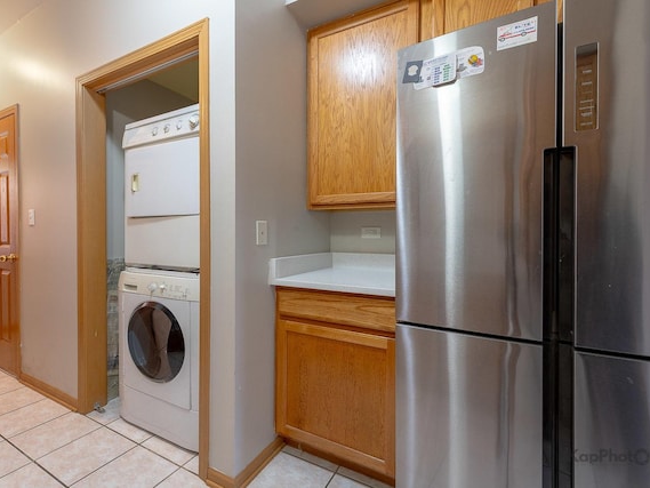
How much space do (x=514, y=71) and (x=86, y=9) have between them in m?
2.32

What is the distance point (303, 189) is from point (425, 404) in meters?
1.24

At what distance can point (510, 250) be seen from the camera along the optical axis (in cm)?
97

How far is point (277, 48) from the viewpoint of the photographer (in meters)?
1.61

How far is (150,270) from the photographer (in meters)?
1.80

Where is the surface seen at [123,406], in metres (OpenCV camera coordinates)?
(-1.19, 0.95, 1.88)

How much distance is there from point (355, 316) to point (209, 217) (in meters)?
0.78

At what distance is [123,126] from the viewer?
89.9 inches

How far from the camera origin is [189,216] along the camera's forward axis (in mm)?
1618

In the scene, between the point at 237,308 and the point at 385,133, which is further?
the point at 385,133

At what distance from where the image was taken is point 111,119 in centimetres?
219

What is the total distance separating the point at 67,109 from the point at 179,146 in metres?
0.99

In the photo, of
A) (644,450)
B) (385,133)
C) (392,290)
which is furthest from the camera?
(385,133)

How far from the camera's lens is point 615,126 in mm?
862

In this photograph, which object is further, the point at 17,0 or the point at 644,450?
the point at 17,0

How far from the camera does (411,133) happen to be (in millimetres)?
1120

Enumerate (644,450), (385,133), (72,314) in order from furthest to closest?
(72,314) > (385,133) > (644,450)

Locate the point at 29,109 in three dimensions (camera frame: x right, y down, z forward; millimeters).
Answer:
(-2071, -942, 2216)

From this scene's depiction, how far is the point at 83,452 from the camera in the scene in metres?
1.61

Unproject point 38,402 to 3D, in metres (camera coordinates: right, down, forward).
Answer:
(-1.89, 1.04, 2.08)

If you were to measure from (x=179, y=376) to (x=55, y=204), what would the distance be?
56.9 inches

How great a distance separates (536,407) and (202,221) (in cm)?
139

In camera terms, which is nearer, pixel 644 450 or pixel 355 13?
pixel 644 450
